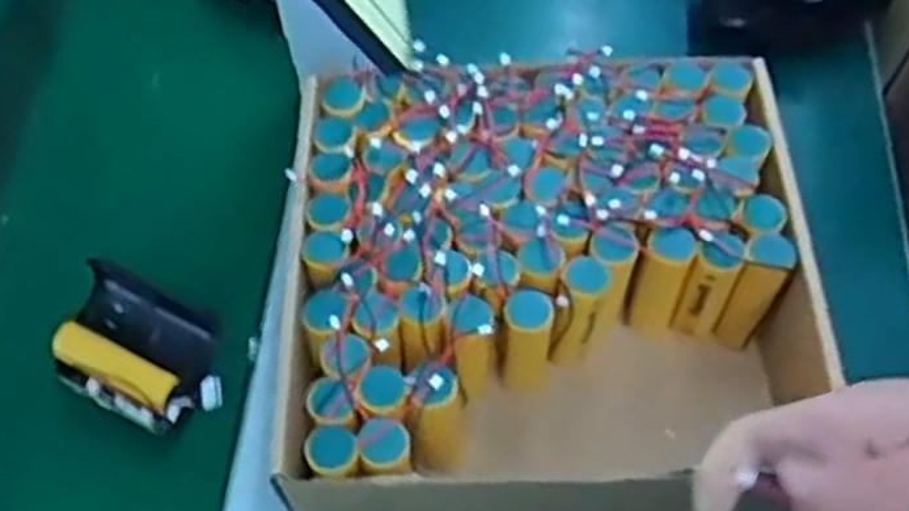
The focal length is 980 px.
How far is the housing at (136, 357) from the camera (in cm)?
49.2
